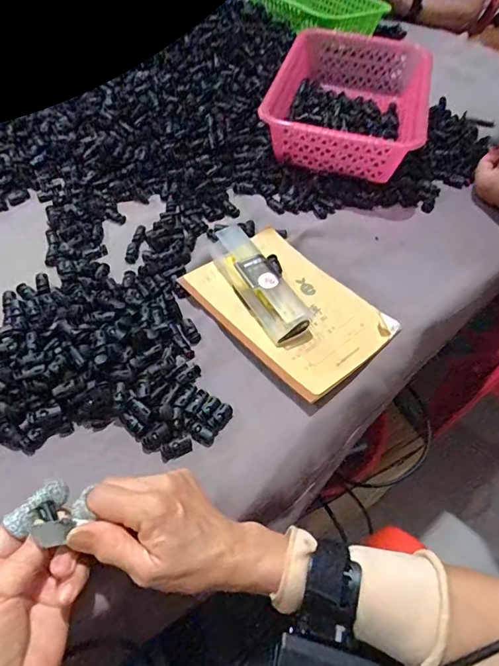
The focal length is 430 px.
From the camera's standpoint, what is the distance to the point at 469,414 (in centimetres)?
85.8

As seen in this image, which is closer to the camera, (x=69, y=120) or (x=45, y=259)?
(x=45, y=259)

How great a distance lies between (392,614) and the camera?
287 millimetres

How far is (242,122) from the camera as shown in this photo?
632 mm

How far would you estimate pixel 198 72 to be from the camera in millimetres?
634

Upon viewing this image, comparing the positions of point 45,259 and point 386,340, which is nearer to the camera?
point 386,340

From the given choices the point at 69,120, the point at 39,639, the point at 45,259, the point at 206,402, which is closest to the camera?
the point at 39,639

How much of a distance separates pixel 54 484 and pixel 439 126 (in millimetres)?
725

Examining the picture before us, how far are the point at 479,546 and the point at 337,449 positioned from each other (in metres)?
0.629

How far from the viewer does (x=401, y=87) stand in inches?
27.33

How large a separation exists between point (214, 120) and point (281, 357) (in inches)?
14.93

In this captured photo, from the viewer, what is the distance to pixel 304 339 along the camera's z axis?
0.454 metres

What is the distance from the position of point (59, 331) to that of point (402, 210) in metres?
0.464

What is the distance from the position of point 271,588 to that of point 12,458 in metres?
0.235

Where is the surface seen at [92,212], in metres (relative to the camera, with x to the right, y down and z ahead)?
(-0.201, -0.155, 0.557)

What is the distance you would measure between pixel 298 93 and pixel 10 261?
19.17 inches

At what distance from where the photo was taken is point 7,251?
512 millimetres

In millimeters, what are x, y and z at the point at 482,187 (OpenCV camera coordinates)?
(321, -202, 599)

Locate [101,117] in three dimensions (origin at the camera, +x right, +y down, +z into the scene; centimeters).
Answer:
(-21.2, -30.9, 62.1)

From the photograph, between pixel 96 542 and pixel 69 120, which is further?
pixel 69 120

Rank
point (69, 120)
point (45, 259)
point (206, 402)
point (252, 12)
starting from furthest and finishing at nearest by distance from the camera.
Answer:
point (252, 12)
point (69, 120)
point (45, 259)
point (206, 402)

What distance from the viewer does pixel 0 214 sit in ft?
1.824

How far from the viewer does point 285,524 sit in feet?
1.305
